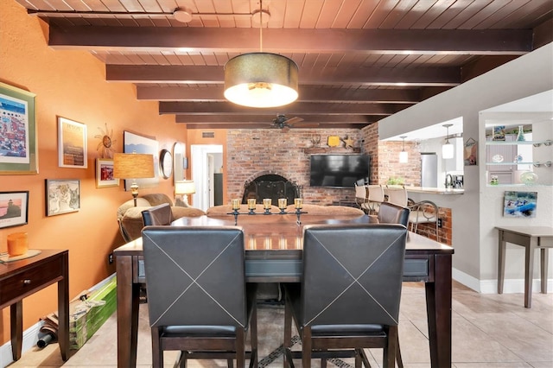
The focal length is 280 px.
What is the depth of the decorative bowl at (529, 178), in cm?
294.3
